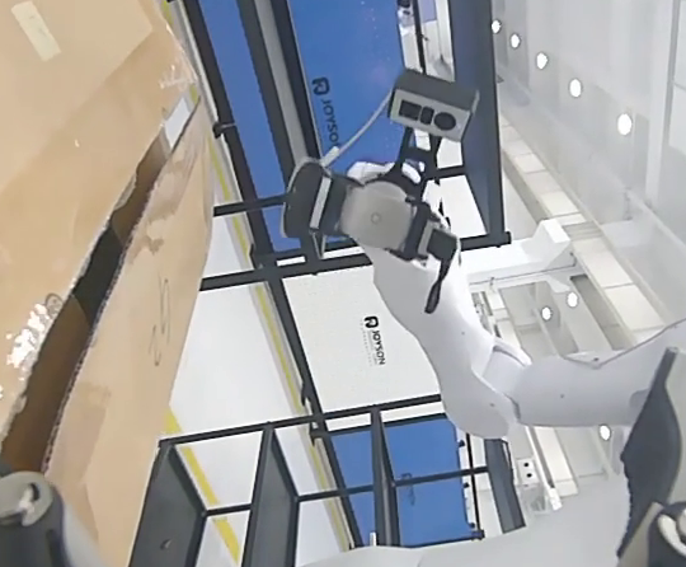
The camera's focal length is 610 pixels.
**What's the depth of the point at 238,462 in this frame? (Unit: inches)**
100.4 inches

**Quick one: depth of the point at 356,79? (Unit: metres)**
3.041 metres

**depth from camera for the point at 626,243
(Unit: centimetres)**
575.3 centimetres

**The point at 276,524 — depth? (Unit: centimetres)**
167.8 centimetres

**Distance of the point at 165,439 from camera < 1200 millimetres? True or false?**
False

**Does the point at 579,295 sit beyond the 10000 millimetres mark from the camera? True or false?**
False

